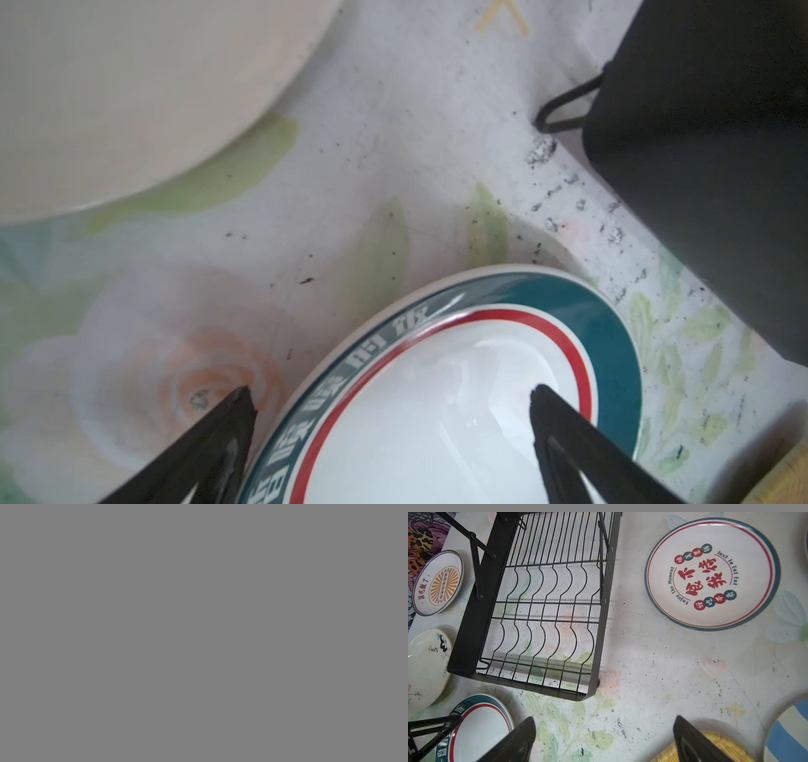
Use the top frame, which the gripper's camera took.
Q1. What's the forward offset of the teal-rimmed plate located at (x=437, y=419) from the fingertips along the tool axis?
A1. 20 mm.

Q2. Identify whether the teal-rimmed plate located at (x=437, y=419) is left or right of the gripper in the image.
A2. Right.

